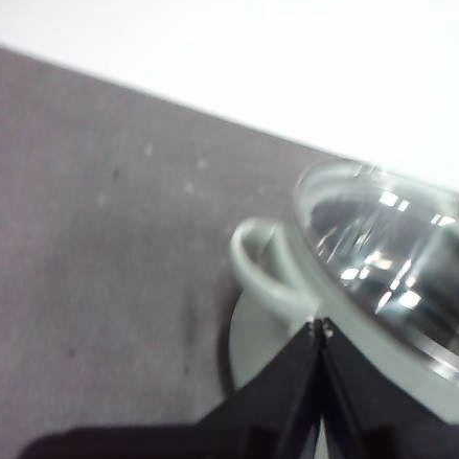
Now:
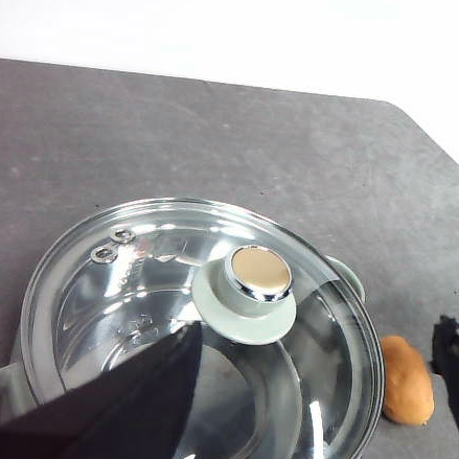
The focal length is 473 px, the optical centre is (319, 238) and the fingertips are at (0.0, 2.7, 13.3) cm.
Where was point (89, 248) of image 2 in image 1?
[344, 174]
